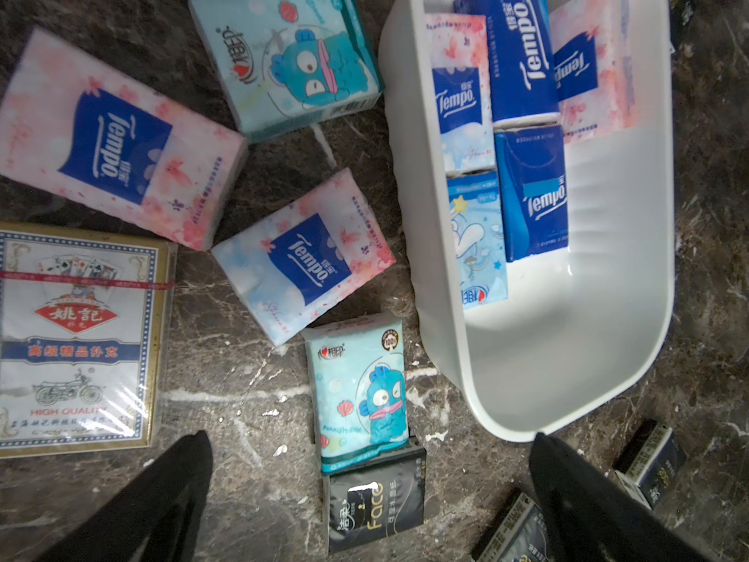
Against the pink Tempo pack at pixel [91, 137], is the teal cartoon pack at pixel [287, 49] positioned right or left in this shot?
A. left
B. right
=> B
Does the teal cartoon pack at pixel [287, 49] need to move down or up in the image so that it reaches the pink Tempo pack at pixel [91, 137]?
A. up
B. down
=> B
